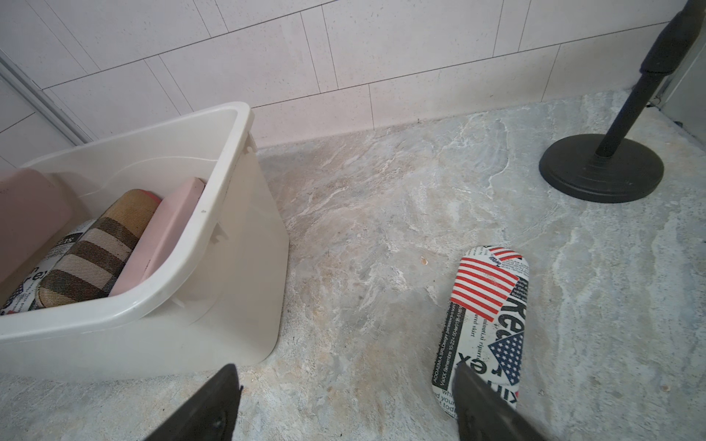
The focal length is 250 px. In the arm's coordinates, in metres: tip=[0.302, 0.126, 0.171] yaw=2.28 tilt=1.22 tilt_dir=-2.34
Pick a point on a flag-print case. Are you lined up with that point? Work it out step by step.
Flag-print case: pixel (485, 317)
Spot straight below the gripper: (389, 432)
Error right in the picture ≈ 0.095 m
Error up in the picture ≈ 0.069 m
Picture right, in the arm's axes = (cos(yaw), sin(yaw)) = (cos(2.28), sin(2.28)) = (-0.651, 0.759)
Picture up, in the arm's axes = (-sin(yaw), cos(yaw)) = (-0.759, -0.651)
Move = error right × picture right + error up × picture up = 0.095 × (-0.651, 0.759) + 0.069 × (-0.759, -0.651) = (-0.114, 0.027) m
Target = tip + move = (0.302, 0.126) + (-0.114, 0.027) = (0.188, 0.153) m
Length of the move = √((-0.114)² + 0.027²) = 0.117 m
Lined up (within 0.02 m)? 0.117 ≥ 0.02, so no
